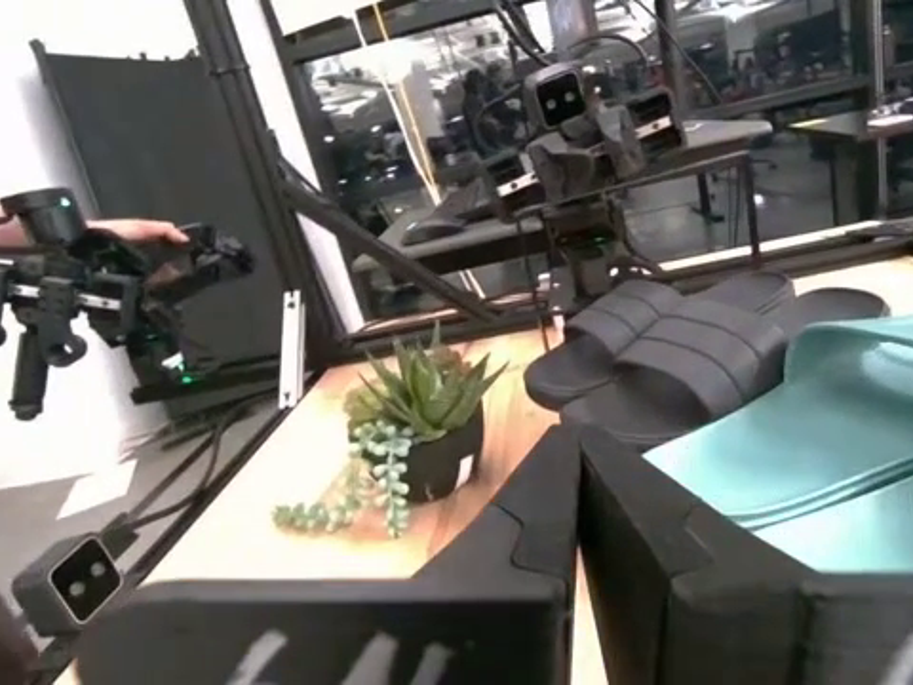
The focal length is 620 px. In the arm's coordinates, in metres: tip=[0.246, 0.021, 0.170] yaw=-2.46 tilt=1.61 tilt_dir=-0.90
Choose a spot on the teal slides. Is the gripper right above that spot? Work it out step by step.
Teal slides: pixel (910, 419)
Where the gripper would land: below the picture
Error right in the picture ≈ 0.159 m
Error up in the picture ≈ 0.174 m
Picture right, in the arm's axes = (cos(yaw), sin(yaw)) = (cos(-2.46), sin(-2.46)) = (-0.777, -0.630)
Picture up, in the arm's axes = (-sin(yaw), cos(yaw)) = (0.630, -0.777)
Move = error right × picture right + error up × picture up = 0.159 × (-0.777, -0.630) + 0.174 × (0.630, -0.777) = (-0.014, -0.235) m
New position = tip + move = (0.246, 0.021) + (-0.014, -0.235) = (0.232, -0.214) m
Length of the move = √((-0.014)² + (-0.235)²) = 0.235 m
Lined up (within 0.02 m)? 0.235 ≥ 0.02, so no
